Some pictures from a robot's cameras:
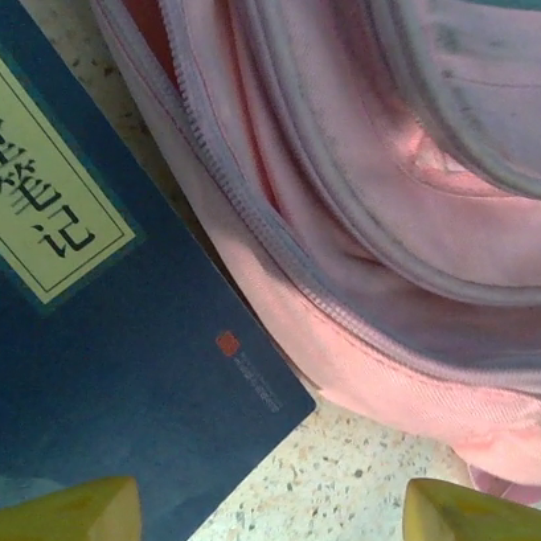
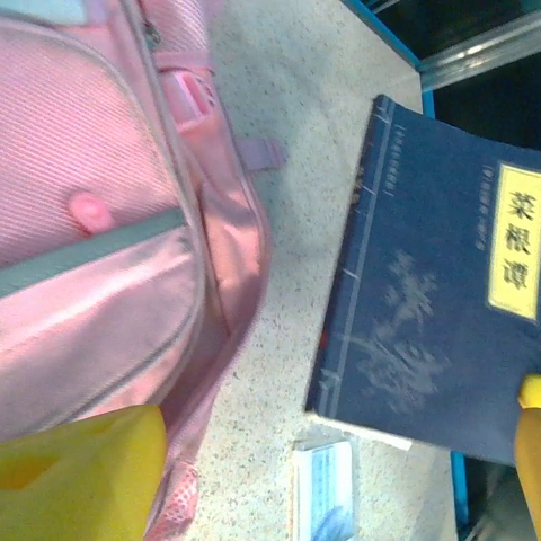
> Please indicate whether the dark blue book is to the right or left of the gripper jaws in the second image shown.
right
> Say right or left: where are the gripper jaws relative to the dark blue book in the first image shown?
right
